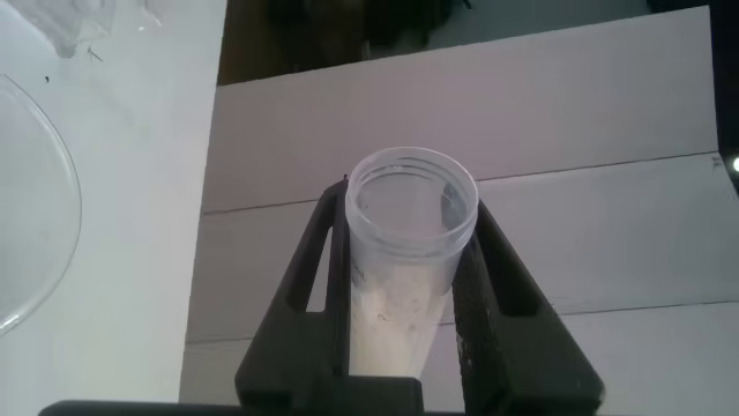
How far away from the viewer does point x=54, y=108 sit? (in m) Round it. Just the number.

0.24

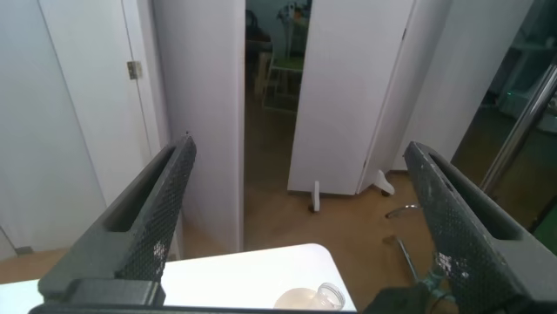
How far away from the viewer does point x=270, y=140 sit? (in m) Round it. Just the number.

2.13

